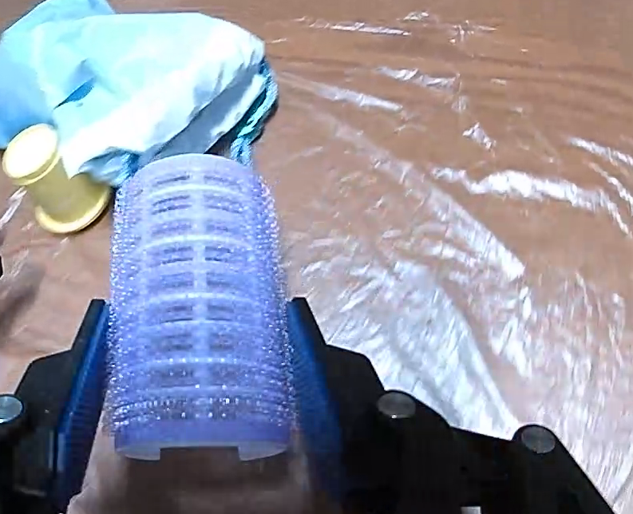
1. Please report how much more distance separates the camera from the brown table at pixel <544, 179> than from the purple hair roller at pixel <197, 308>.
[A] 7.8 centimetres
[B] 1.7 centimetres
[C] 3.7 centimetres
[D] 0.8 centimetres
A
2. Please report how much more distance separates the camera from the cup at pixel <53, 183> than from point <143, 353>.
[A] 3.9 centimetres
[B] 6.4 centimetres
B
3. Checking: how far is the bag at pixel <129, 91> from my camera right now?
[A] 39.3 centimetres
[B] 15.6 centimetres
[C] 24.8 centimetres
B
